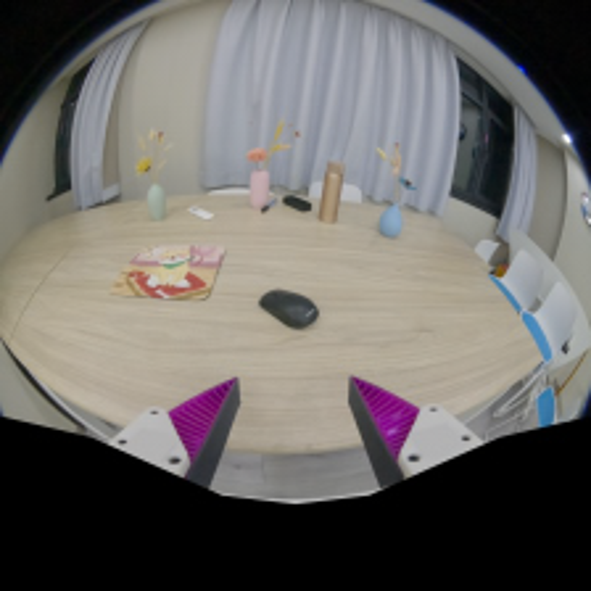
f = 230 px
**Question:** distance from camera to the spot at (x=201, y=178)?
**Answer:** 123.3 cm

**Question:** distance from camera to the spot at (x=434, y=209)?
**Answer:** 147.1 cm

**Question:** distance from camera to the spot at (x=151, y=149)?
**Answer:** 103.1 cm

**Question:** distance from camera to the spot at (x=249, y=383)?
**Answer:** 29.8 cm

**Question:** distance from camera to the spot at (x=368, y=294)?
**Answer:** 48.6 cm

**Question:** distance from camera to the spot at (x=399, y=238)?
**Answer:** 77.1 cm

